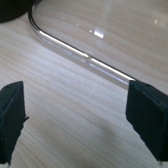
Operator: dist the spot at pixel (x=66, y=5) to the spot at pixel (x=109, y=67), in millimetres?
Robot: The distance is about 90 mm.
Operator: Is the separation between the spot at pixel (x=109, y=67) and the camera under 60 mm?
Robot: No
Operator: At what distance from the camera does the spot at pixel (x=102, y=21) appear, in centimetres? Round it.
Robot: The camera is 17 cm from the spot at pixel (x=102, y=21).
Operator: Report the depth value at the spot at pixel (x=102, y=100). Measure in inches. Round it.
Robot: Its depth is about 5 in.
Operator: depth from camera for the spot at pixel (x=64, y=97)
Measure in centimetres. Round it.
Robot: Around 13 cm.
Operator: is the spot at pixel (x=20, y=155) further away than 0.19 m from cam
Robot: No
